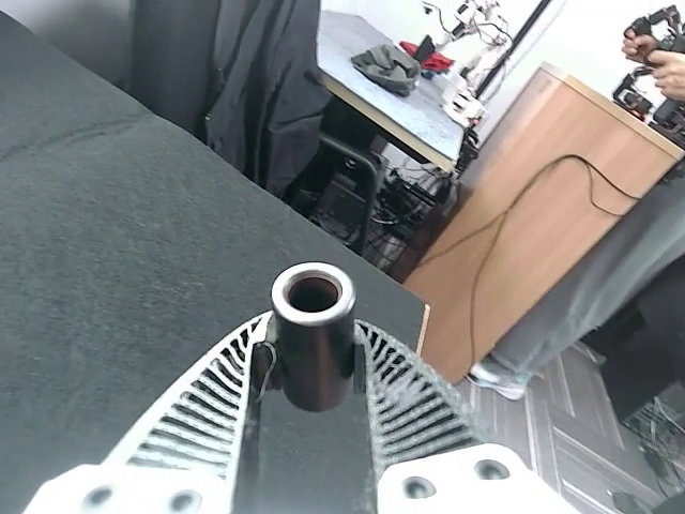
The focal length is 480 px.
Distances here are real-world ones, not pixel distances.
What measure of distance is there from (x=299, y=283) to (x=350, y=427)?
19.4 cm

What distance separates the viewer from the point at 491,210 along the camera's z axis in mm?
1175

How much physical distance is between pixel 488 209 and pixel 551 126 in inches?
9.05

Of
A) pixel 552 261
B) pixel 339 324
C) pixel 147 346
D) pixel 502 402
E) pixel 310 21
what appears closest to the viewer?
pixel 339 324

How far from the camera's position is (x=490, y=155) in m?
1.197

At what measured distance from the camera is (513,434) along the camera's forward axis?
1543 mm

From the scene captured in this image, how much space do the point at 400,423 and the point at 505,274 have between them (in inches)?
48.24

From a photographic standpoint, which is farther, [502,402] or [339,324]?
[502,402]

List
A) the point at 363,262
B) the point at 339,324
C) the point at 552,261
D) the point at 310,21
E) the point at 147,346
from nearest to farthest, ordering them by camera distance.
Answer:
the point at 339,324
the point at 147,346
the point at 363,262
the point at 310,21
the point at 552,261

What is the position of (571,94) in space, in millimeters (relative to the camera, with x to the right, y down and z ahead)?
(484, -320, 1010)

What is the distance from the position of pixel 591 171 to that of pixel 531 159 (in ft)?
0.425

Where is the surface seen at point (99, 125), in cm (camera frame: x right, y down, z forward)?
(-18.2, -9.5, 37.5)

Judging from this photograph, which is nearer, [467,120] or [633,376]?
[467,120]

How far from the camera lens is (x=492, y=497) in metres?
0.073

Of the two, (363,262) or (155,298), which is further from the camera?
(363,262)

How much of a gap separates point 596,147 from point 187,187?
96.2 cm

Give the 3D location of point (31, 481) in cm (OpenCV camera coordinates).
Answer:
(-11.6, 8.8, 18.4)

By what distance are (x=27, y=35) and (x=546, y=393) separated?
74.92 inches

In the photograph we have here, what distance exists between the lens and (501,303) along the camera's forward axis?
1.288 m

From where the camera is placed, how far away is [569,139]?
3.443 feet

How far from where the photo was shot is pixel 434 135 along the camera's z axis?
96.6 cm

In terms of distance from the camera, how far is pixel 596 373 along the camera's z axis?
218.5 centimetres

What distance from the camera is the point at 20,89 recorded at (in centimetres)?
35.6
